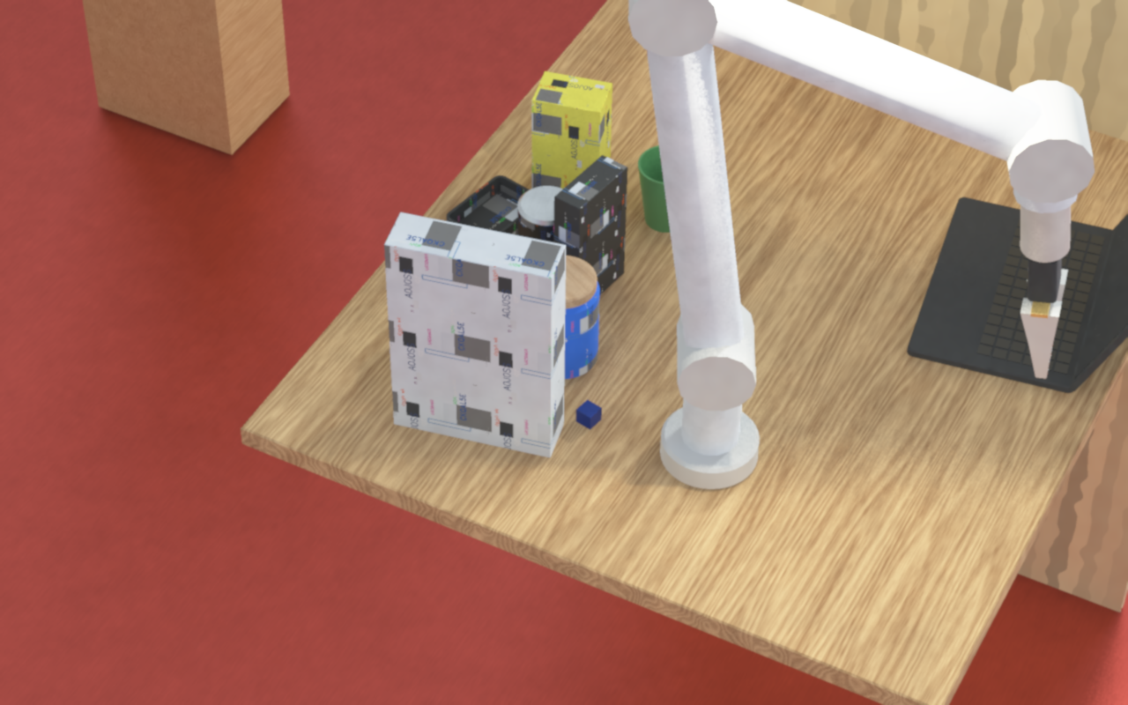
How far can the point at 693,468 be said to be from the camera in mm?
2947

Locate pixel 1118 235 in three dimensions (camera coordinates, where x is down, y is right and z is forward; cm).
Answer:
(-14.9, 70.6, 323.9)

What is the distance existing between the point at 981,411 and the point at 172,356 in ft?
5.878

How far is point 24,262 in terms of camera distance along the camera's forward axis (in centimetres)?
457.8

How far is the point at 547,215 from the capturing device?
314.4 centimetres

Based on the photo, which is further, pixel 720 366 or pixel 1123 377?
pixel 1123 377

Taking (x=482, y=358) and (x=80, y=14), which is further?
(x=80, y=14)

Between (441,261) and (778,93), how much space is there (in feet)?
2.731

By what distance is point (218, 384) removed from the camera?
4.361 meters

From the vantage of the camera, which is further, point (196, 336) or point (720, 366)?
point (196, 336)

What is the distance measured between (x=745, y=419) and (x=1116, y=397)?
37.06 inches

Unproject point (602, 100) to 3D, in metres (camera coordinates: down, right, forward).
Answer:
(-0.319, 0.049, 3.223)

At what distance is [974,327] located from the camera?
3.150m

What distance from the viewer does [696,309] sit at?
9.187ft

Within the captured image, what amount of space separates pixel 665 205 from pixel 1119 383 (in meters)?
0.856

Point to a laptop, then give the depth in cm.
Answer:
(994,290), 319.8 cm

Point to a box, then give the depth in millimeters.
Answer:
(595, 218), 3096 millimeters

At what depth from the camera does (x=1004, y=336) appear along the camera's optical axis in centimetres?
313.8

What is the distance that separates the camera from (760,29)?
2.531 metres
